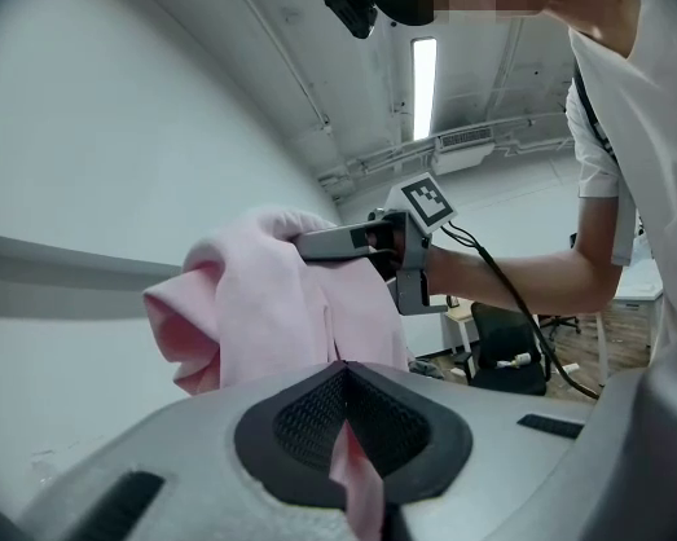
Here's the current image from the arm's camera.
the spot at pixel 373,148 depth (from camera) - 2.43 meters
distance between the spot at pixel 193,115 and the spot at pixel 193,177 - 0.40 meters
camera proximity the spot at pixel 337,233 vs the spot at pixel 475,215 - the spot at pixel 337,233
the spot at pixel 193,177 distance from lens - 0.68 meters
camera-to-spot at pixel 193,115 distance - 0.70 meters
